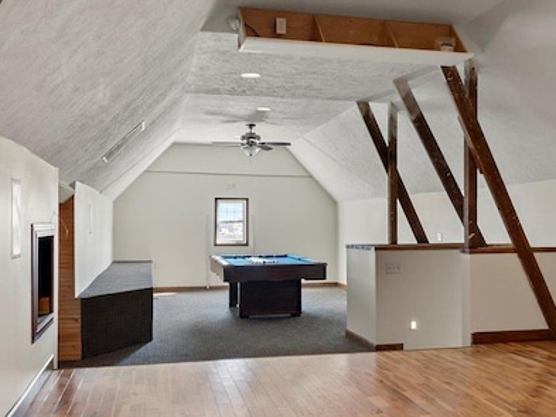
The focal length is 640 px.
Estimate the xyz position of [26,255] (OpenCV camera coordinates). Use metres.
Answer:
(-1.52, 0.29, 4.03)

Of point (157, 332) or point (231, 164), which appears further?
point (231, 164)

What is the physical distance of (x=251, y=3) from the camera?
15.0ft

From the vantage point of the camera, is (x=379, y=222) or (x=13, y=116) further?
(x=379, y=222)

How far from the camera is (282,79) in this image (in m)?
6.40

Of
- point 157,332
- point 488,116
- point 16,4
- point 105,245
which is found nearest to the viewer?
point 16,4

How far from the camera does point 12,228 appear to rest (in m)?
3.60

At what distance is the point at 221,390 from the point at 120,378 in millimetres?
825

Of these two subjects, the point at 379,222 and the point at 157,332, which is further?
the point at 379,222

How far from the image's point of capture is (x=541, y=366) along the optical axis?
4514 mm

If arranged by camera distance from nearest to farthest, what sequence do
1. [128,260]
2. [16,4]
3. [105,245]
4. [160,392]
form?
[16,4], [160,392], [105,245], [128,260]

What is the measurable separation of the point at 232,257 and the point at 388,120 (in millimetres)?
3906

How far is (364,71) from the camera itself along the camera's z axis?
19.7ft

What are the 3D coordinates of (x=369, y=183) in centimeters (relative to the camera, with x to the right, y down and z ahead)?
(154, -42, 1071)

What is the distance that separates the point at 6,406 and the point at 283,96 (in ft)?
15.6

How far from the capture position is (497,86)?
17.9ft

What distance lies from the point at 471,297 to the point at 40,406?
3.46m

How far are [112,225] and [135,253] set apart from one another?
0.70 m

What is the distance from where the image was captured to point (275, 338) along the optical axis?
7.51 meters

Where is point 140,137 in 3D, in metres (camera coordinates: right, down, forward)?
(-1.60, -0.82, 7.72)

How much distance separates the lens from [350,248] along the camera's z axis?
7303 millimetres

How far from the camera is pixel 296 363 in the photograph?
4825mm

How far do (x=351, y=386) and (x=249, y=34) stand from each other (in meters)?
2.51
